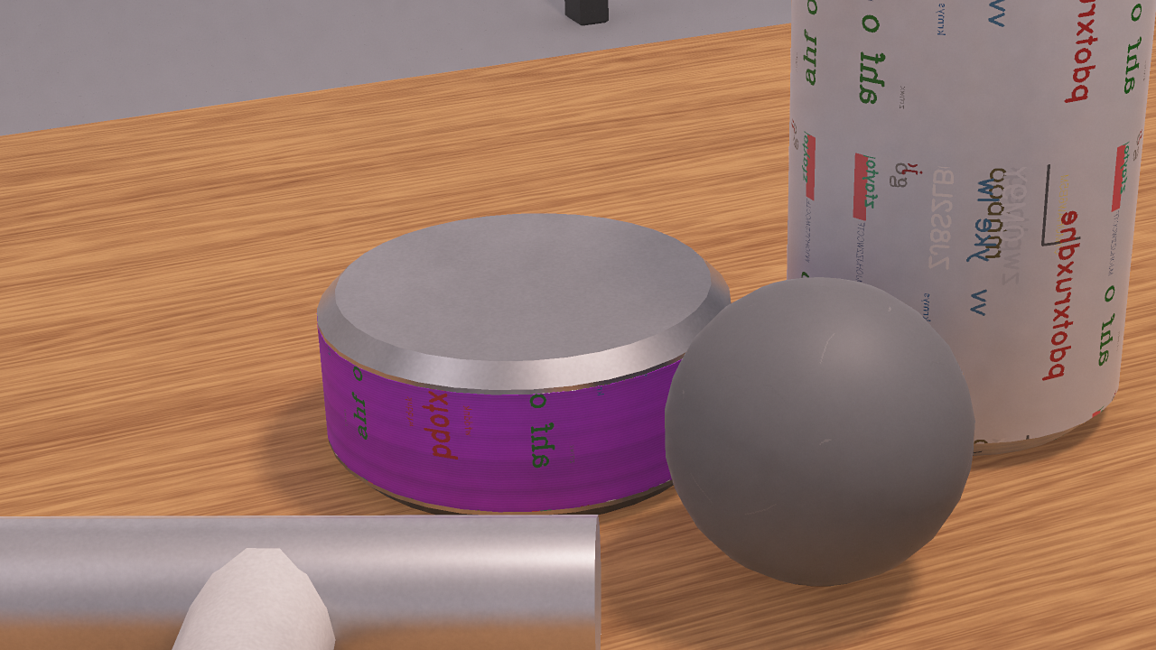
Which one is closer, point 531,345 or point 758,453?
point 758,453

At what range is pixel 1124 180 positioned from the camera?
1.218 feet

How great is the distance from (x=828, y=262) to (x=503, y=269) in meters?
0.067

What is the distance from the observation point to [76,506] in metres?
0.380

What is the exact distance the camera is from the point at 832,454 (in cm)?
31.3

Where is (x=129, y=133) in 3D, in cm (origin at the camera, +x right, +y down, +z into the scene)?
(-14.1, -6.0, 59.6)

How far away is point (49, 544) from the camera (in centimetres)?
31.6

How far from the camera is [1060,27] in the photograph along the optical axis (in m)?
0.347

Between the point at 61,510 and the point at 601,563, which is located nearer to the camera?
the point at 601,563

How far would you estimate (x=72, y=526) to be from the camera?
320mm

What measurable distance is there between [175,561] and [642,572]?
8.7 cm

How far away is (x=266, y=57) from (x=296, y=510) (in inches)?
99.50

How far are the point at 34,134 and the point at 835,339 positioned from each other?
1.174 feet

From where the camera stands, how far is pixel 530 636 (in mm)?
309

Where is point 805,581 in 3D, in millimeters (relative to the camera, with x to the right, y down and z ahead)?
(40, 45, 332)

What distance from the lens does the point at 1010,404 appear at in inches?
14.86

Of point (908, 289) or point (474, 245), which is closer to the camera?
point (908, 289)
